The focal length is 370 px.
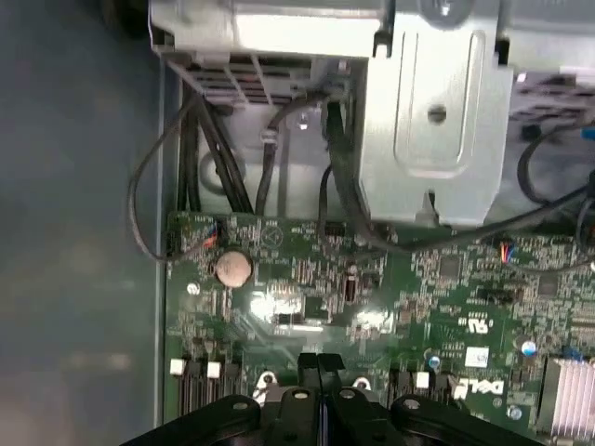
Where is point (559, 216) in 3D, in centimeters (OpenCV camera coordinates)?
(15.9, -0.7, 22.0)

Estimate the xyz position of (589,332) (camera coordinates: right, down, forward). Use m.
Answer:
(0.173, 0.061, 0.215)

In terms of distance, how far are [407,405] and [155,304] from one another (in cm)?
15.4

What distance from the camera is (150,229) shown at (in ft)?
0.638

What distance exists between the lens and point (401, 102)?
0.401 feet

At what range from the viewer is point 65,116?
0.397 ft

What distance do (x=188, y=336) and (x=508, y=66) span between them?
205mm

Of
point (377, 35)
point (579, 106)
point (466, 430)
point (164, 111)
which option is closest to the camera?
point (466, 430)

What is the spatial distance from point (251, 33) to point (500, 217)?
0.180 meters

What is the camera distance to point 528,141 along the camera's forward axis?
0.711 ft

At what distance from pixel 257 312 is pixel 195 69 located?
134 millimetres

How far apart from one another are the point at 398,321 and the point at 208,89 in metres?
0.164

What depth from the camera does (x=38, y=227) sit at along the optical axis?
0.365 feet

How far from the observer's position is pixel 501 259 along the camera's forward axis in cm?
21.2

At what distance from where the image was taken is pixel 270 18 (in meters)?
0.119

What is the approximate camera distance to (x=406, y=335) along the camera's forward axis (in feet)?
0.713

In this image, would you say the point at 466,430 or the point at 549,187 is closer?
the point at 466,430

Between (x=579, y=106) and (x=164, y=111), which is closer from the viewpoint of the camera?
(x=579, y=106)

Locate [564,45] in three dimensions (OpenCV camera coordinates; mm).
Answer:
(90, -62, 123)

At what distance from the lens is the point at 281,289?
0.215 meters

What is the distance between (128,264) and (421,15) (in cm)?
15.8

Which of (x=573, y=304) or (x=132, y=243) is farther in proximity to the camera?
(x=573, y=304)

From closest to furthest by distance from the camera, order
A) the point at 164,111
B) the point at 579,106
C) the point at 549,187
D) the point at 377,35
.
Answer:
the point at 377,35 → the point at 579,106 → the point at 164,111 → the point at 549,187
